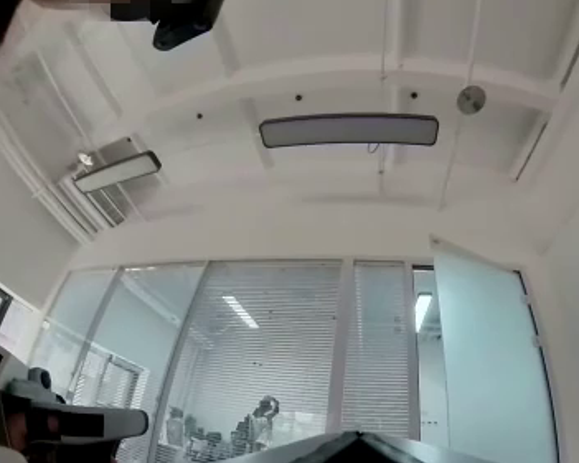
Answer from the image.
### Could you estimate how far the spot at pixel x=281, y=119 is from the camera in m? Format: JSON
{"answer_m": 1.75}

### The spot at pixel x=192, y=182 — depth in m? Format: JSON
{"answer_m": 3.40}

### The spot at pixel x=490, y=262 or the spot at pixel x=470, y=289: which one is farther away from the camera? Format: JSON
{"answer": "spot at pixel x=490, y=262"}

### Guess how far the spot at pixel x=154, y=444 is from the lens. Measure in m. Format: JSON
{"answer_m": 1.22}

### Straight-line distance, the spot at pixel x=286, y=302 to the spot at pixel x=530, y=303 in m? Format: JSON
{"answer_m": 1.76}

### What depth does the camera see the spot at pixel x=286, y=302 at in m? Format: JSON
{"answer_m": 1.69}

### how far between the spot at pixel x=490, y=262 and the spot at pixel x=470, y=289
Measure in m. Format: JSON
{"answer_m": 0.45}

